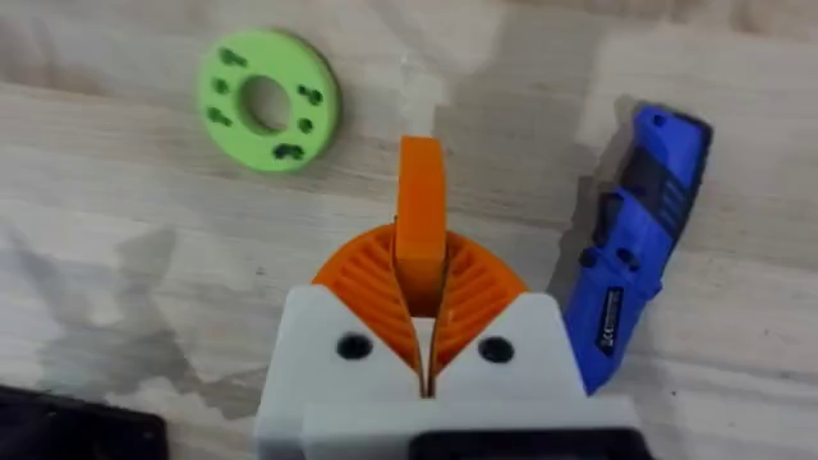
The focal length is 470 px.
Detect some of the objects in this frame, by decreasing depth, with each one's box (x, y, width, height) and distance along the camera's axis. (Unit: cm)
green plastic ring: [198, 31, 142, 140]; 29.1 cm
blue utility knife: [565, 106, 147, 288]; 28.9 cm

